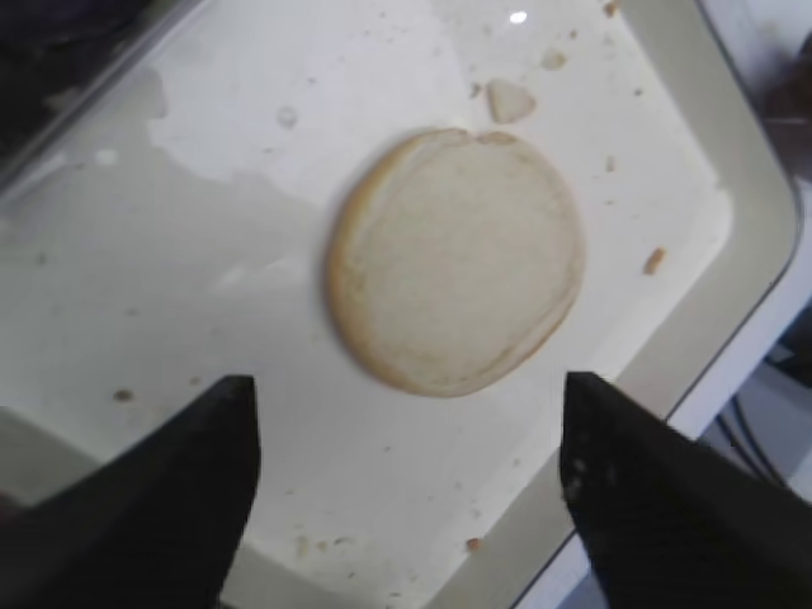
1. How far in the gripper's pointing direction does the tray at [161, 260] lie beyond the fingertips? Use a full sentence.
Along where the gripper points, the separation between its tips and the tray at [161, 260] is 6.7cm.
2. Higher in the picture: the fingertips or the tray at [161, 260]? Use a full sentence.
The tray at [161, 260] is higher in the picture.
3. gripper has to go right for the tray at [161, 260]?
no
